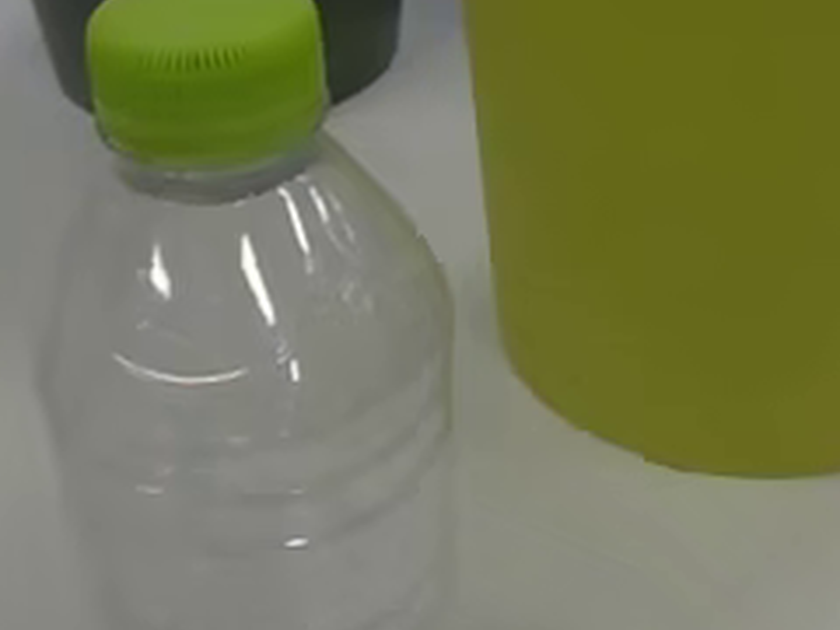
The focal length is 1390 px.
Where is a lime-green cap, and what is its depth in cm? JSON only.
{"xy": [232, 61], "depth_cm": 17.1}
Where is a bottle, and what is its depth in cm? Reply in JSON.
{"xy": [243, 383], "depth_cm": 19.1}
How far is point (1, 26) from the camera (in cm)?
66.7
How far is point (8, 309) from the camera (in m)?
0.494
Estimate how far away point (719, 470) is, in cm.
40.4
